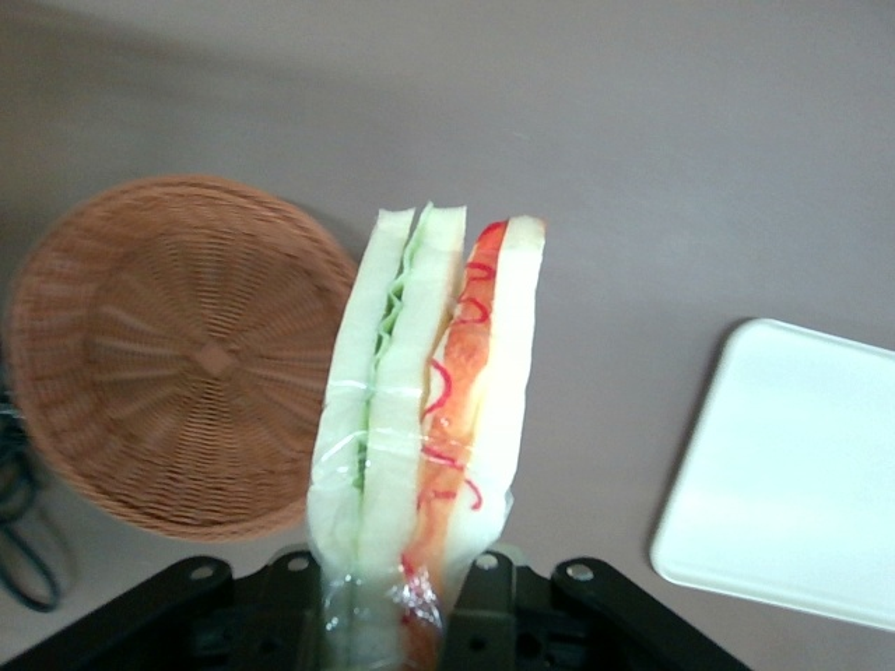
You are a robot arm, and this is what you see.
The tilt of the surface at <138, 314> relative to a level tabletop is 0°.
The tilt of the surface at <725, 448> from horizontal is 1°.
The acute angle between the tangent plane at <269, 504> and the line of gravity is 36°.
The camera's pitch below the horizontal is 79°.
